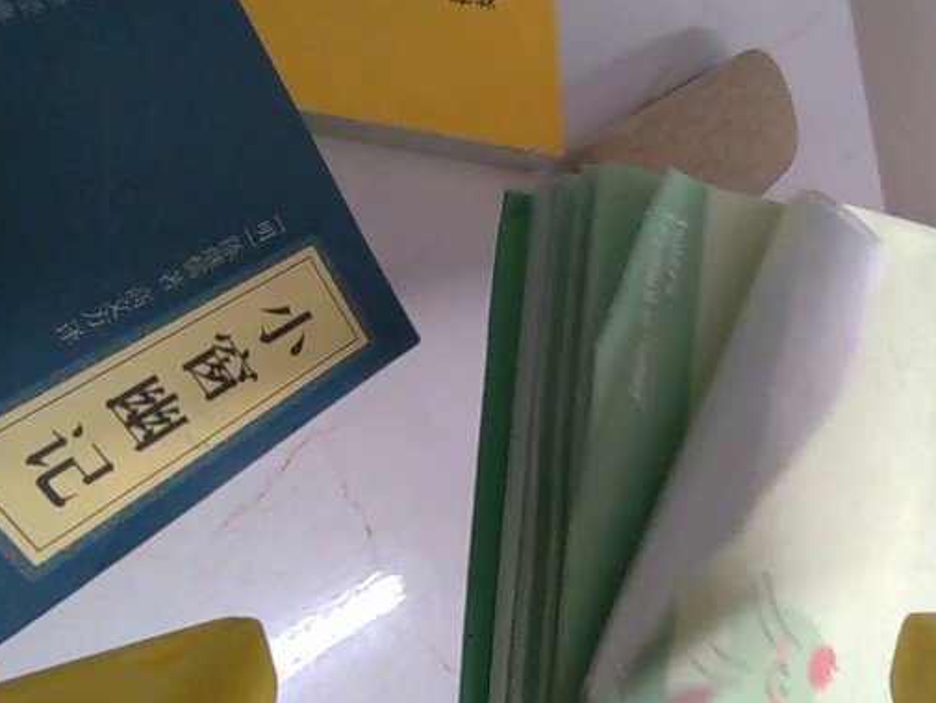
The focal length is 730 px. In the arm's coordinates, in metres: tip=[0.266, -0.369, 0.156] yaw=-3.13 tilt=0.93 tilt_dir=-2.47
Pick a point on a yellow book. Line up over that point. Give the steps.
Yellow book: at (421, 30)
Going straight down, the gripper lands at: (582, 652)
Error right in the picture ~ 0.055 m (measured parallel to the ground, though from here the point appears left of the landing spot)
Error up in the picture ~ 0.151 m
Picture right, in the arm's axes = (cos(yaw), sin(yaw)) = (cos(-3.13), sin(-3.13)) = (-1.000, -0.012)
Picture up, in the arm's axes = (-sin(yaw), cos(yaw)) = (0.012, -1.000)
Move = error right * picture right + error up * picture up = 0.055 * (-1.000, -0.012) + 0.151 * (0.012, -1.000) = (-0.053, -0.152) m
New position = tip + move = (0.266, -0.369) + (-0.053, -0.152) = (0.213, -0.521) m
Distance to move = sqrt((-0.053)**2 + (-0.152)**2) = 0.161 m
Lined up to begin with (within 0.02 m)? 0.161 >= 0.02, so no
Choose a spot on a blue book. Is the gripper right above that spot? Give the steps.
Blue book: at (143, 306)
Going straight down, the gripper lands at: (582, 652)
Error right in the picture ~ -0.020 m
Error up in the picture ~ 0.057 m
Picture right, in the arm's axes = (cos(yaw), sin(yaw)) = (cos(-3.13), sin(-3.13)) = (-1.000, -0.012)
Picture up, in the arm's axes = (-sin(yaw), cos(yaw)) = (0.012, -1.000)
Move = error right * picture right + error up * picture up = -0.020 * (-1.000, -0.012) + 0.057 * (0.012, -1.000) = (0.021, -0.057) m
New position = tip + move = (0.266, -0.369) + (0.021, -0.057) = (0.287, -0.426) m
Distance to move = sqrt(0.021**2 + (-0.057)**2) = 0.061 m
Lined up (within 0.02 m)? 0.061 >= 0.02, so no
